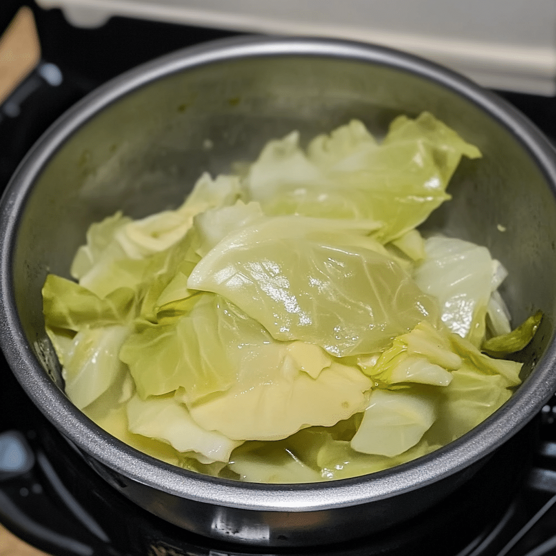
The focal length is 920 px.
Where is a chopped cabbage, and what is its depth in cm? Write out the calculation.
Pixel: (293, 313)
Edges: (56, 353), (506, 273)
Size in the image = sqrt((506 - 56)^2 + (353 - 273)^2) = 457 px
Physical size ≈ 16.5 cm
Distance = focal length * physical size / size in the image = 920 * 16.5 / 457 = 33.2 cm
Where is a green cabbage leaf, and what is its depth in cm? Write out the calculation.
Pixel: (316, 283)
Edges: (205, 256), (436, 311)
Size in the image = sqrt((436 - 205)^2 + (311 - 256)^2) = 237 px
Physical size ≈ 8.5 cm
Distance = focal length * physical size / size in the image = 920 * 8.5 / 237 = 33.0 cm
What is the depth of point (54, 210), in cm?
37.0
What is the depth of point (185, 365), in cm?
32.0
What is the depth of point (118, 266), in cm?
38.3
